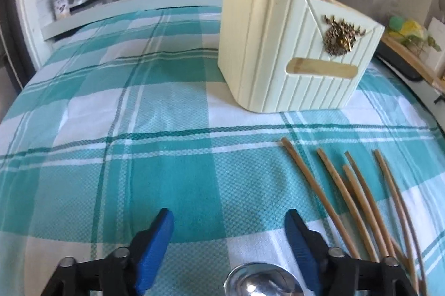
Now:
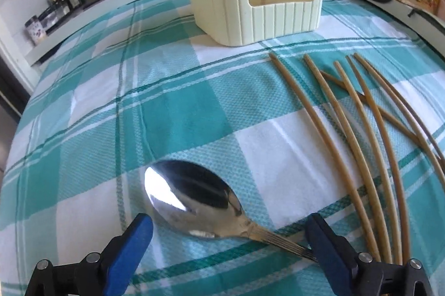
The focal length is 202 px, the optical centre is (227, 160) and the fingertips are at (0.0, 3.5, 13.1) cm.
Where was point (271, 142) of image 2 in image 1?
[263, 259]
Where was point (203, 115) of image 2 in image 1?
[197, 203]
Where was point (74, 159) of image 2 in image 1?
[51, 194]
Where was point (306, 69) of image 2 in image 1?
[323, 168]
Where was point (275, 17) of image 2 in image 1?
[307, 90]
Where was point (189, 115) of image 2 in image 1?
[182, 199]
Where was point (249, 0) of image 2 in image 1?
[287, 66]
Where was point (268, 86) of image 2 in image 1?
[277, 184]
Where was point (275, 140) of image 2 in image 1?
[268, 256]
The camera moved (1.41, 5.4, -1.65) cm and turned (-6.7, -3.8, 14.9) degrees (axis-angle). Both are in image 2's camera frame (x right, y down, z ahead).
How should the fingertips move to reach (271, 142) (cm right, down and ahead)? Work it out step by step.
Same point in image 1: (263, 259)
Lens distortion: too large to triangulate
Depth by eye ~ 14.0 cm
Right of the camera = (x - centre x) * depth / focal length = (271 - 227) * 14.0 / 202 = 3.0 cm
Down from the camera = (y - centre y) * depth / focal length = (142 - 160) * 14.0 / 202 = -1.2 cm
Offset = (right, down, depth) - fingertips = (3.0, -1.2, 14.0) - (0.0, 3.5, 13.1) = (3.0, -4.7, 0.9) cm
Between the fingers? no
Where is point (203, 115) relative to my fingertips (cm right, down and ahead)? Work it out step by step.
Same point in image 1: (197, 203)
Lens distortion: small
Corrected for the turn = (197, 203) rotated by (6.7, 3.8, -14.9) degrees = (220, 183)
Shift in y = 183 - 115 = 68 px
Pixels from centre = 183 - 160 = 23 px
Depth = (focal length * move down - pixels from centre * move ahead) / shift = (202 * 5.4 - 23 * (-1.65)) / 68 = (1090.8 - (-37.95)) / 68 = 1128.75 / 68 = 16.6 cm
Right of the camera ~ -2.1 cm
Down from the camera ~ -3.8 cm
Offset = (right, down, depth) - fingertips = (-2.1, -3.8, 16.6) - (0.0, 3.5, 13.1) = (-2.1, -7.3, 3.5) cm
Between the fingers? no
